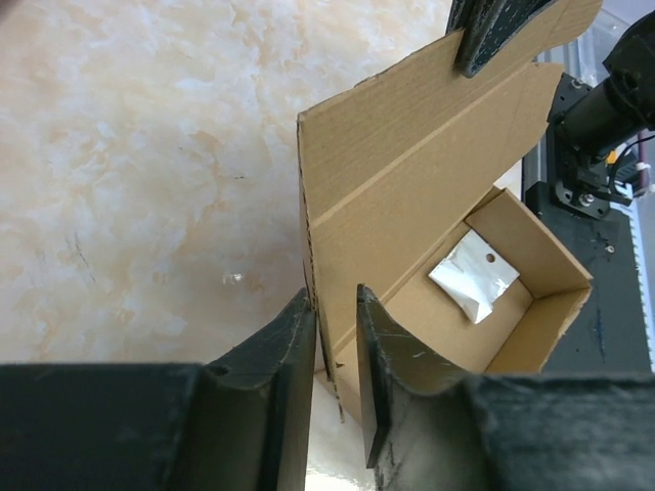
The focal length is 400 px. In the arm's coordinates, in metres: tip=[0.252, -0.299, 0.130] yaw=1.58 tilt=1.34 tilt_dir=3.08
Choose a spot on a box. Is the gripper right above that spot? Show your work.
Box: at (403, 153)
Spot straight below the gripper: (280, 355)
Gap right in the picture ≈ 0.017 m
Gap up in the picture ≈ 0.048 m
Picture right, in the arm's axes = (cos(yaw), sin(yaw)) = (cos(1.58), sin(1.58)) = (-0.009, 1.000)
Picture up, in the arm's axes = (-sin(yaw), cos(yaw)) = (-1.000, -0.009)
Move = gap right · picture right + gap up · picture up = 0.017 · (-0.009, 1.000) + 0.048 · (-1.000, -0.009) = (-0.048, 0.017) m
Goal = tip + move = (0.252, -0.299) + (-0.048, 0.017) = (0.204, -0.282) m
Distance to move = √((-0.048)² + 0.017²) = 0.051 m
Lined up (within 0.02 m)? 0.051 ≥ 0.02, so no
